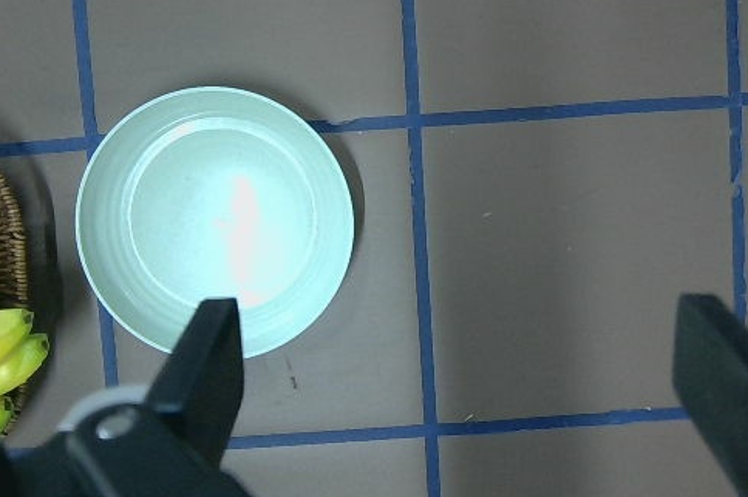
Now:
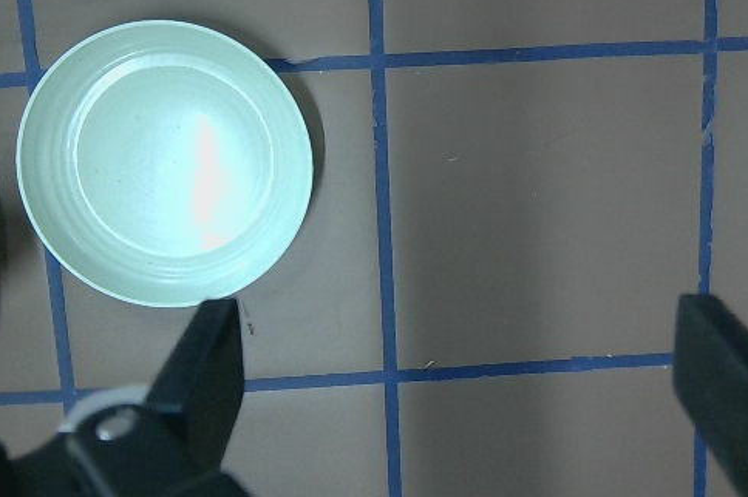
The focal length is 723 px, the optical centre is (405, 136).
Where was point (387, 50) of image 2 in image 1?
[422, 110]
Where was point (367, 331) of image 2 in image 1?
[406, 384]
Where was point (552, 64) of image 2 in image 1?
[581, 121]
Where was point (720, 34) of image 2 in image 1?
[744, 89]
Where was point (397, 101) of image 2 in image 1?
[433, 158]
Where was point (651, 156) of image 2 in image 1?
[681, 209]
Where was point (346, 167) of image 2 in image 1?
[385, 223]
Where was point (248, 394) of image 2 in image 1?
[291, 448]
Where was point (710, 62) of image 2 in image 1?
[735, 116]
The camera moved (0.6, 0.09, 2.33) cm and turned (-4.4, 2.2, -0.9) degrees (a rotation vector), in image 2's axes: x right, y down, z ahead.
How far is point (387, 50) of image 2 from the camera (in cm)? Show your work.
Match in image 1: (422, 110)
Lens distortion: small
Corrected for the turn = (422, 110) rotated by (4.4, -2.2, 0.9) degrees = (395, 54)
Parallax in x = 395 − 387 = 8 px, too small to triangulate
Estimated depth ≈ 50.8 cm
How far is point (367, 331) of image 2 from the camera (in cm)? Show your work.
Match in image 1: (406, 384)
Lens distortion: small
Corrected for the turn = (406, 384) rotated by (4.4, -2.2, 0.9) degrees = (375, 323)
Parallax in x = 375 − 367 = 8 px, too small to triangulate
Estimated depth ≈ 53.6 cm
